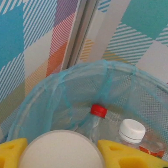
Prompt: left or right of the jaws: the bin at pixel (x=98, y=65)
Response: Confirmed: right.

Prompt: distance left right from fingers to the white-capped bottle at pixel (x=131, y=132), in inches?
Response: Best guess: 3.5 inches right.

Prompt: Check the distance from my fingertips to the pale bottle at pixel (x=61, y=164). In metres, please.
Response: Around 0.021 metres to the pale bottle at pixel (x=61, y=164).

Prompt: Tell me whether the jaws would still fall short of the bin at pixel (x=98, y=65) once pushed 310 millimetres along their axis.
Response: no

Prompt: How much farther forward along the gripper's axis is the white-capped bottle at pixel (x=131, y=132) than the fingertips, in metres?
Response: About 0.100 metres along the axis.

